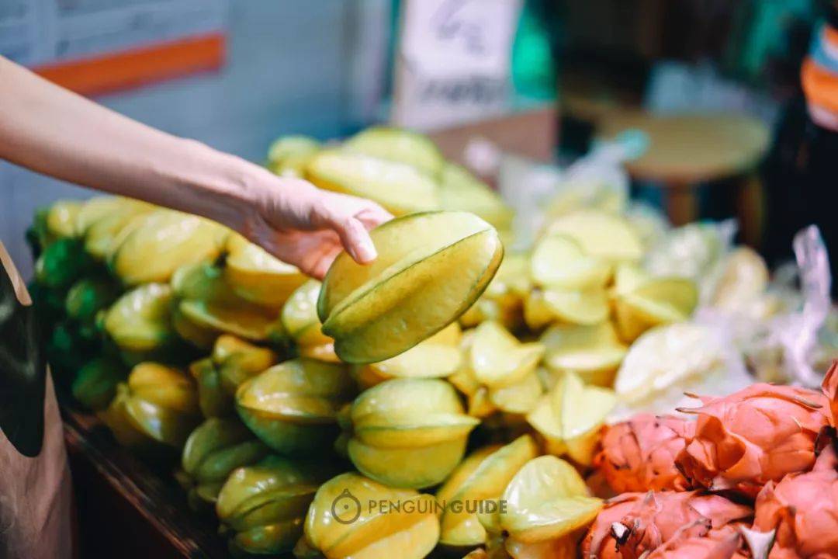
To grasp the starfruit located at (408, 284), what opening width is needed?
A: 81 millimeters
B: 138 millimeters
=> A
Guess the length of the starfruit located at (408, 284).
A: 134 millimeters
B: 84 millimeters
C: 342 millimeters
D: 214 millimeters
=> A
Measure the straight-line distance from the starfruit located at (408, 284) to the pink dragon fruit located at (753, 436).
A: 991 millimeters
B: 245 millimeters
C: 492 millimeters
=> B
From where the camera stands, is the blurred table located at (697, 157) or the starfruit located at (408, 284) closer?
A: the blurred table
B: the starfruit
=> B
